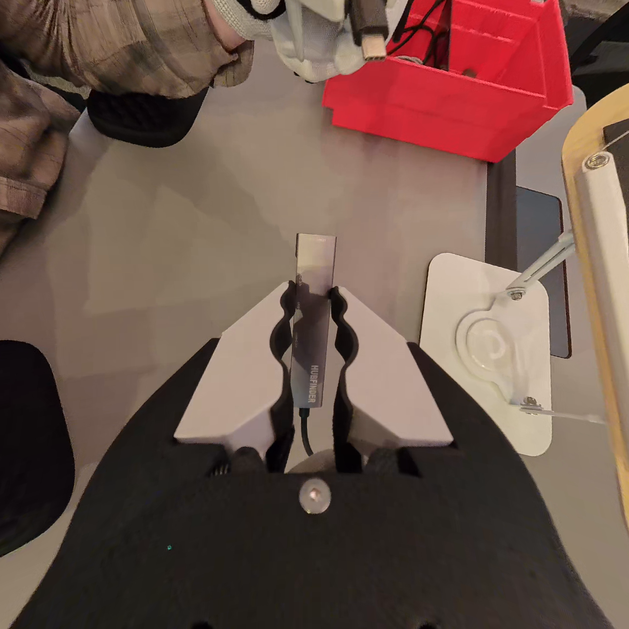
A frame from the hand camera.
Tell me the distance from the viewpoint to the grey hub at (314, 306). 0.152 m
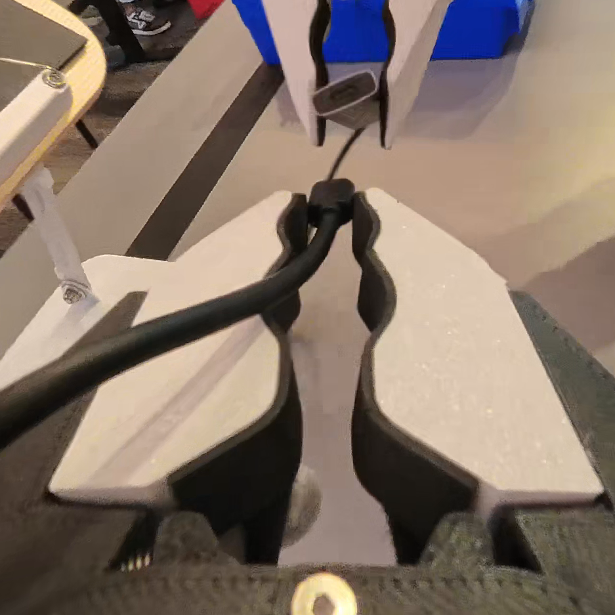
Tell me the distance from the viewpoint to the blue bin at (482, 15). 0.439 m
